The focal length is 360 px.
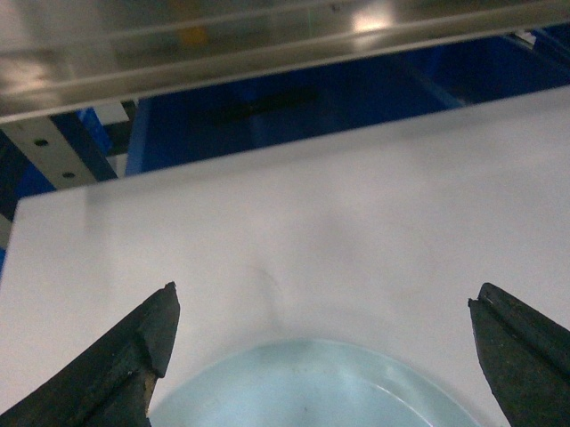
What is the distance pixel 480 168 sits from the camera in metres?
0.265

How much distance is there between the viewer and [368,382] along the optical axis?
0.580 feet

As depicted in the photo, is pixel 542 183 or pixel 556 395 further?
pixel 542 183

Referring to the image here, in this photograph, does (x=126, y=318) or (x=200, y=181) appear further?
(x=200, y=181)

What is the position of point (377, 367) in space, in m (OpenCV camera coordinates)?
(0.042, 0.073, 0.177)

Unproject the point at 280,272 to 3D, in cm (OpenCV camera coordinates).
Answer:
(-0.7, 3.2, 22.2)

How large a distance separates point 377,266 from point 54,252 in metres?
0.214

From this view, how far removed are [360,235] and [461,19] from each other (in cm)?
14.9

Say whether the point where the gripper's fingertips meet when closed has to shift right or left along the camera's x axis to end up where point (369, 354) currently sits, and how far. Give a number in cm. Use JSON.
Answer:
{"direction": "right", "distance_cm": 3.0}

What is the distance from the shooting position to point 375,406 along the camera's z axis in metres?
0.171

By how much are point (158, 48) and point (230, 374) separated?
176 mm

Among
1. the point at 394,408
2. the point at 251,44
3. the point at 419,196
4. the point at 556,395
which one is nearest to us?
the point at 556,395

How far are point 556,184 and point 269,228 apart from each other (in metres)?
0.207

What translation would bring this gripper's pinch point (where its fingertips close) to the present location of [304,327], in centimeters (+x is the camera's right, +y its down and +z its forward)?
(-0.2, 3.7, 10.0)

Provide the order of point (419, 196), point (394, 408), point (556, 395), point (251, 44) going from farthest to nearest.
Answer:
1. point (419, 196)
2. point (251, 44)
3. point (394, 408)
4. point (556, 395)

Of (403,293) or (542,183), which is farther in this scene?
(542,183)

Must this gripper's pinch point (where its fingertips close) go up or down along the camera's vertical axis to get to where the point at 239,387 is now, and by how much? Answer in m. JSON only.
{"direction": "down", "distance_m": 0.060}

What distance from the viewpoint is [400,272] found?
0.219 meters

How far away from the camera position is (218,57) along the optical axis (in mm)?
202

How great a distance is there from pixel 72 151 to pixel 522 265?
410 mm

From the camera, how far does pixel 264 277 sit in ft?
0.724

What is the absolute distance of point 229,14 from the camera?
0.182 m

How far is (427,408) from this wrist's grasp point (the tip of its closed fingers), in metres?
0.108

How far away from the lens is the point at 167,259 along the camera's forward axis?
0.761 ft

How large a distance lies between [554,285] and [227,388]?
0.196 m

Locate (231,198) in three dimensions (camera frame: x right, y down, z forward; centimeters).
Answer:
(-4.4, -1.6, 25.9)

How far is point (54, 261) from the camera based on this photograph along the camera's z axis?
0.236m
